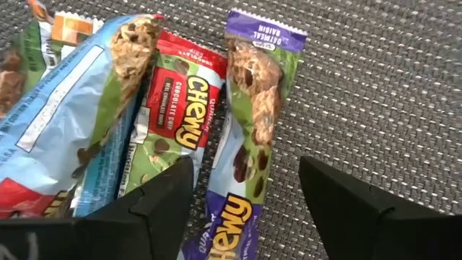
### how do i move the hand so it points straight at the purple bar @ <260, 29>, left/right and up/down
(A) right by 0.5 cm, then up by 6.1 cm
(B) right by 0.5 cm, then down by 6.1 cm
(A)

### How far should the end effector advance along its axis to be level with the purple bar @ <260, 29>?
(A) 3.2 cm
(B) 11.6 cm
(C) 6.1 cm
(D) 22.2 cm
(A)

